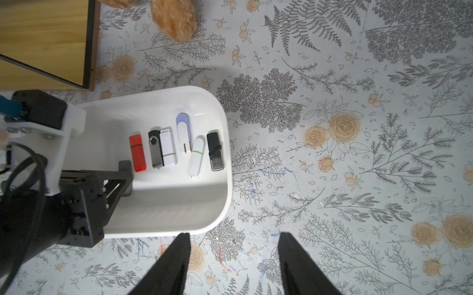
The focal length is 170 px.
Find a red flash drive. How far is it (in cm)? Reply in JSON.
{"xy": [135, 139], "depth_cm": 27.2}
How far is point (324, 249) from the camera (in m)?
0.231
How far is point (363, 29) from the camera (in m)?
0.236
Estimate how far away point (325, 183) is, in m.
0.234
